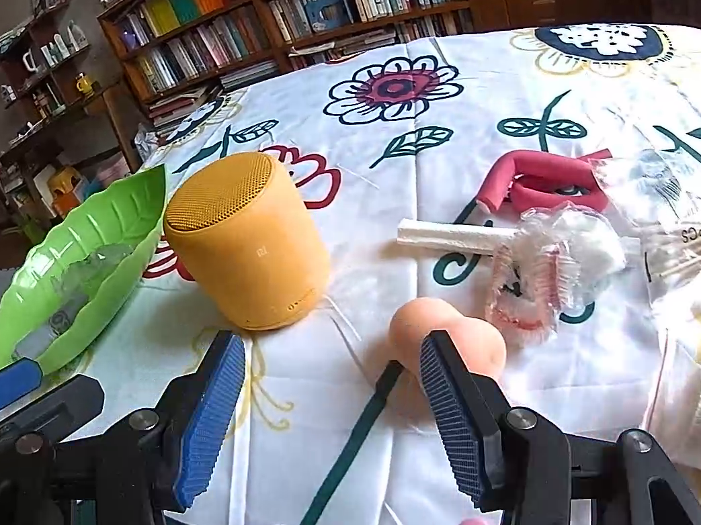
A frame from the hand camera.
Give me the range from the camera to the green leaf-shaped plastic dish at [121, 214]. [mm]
378
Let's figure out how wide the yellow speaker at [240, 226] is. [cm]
6.5
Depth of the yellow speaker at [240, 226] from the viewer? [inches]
7.0
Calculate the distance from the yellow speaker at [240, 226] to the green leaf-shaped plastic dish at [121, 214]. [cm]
26.6
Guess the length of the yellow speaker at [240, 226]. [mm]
94
